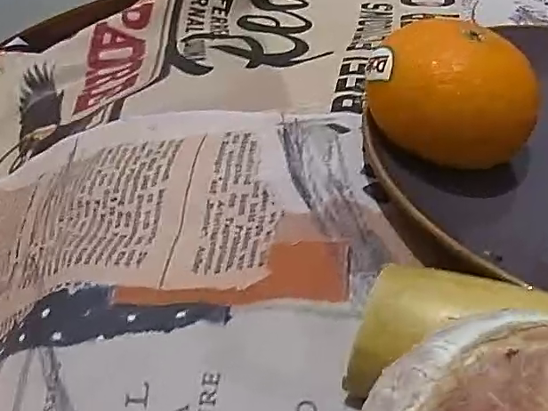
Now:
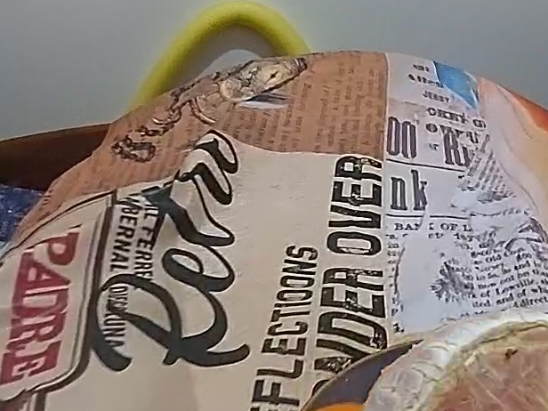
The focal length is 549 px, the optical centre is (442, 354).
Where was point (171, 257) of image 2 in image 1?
[246, 20]
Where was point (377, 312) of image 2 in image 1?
hidden
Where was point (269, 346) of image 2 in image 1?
[352, 48]
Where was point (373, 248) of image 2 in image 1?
[447, 2]
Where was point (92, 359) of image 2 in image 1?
[172, 70]
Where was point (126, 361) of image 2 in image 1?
[208, 69]
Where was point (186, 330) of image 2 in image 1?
[267, 51]
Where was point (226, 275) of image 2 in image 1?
[303, 24]
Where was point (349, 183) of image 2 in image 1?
out of view
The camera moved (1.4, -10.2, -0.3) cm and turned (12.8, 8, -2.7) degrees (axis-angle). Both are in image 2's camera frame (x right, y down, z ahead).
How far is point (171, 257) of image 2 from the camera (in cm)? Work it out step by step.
Same point in image 1: (246, 20)
Lens distortion: too large to triangulate
Estimated depth ~ 34.3 cm
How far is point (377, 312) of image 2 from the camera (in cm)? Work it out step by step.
Same point in image 1: hidden, so can't triangulate
Estimated depth ~ 34.0 cm
